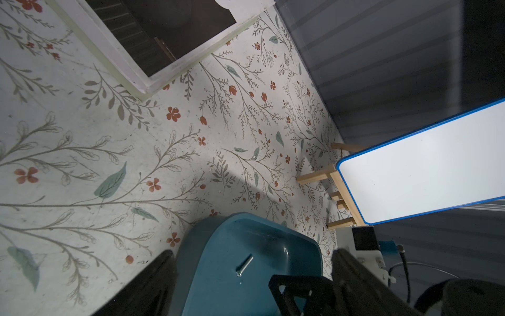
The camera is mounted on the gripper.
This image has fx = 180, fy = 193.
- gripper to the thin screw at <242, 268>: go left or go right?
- left
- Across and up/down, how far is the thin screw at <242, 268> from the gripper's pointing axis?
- left by 1.3 cm; down by 16.1 cm
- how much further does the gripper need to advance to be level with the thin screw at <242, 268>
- 9.9 cm
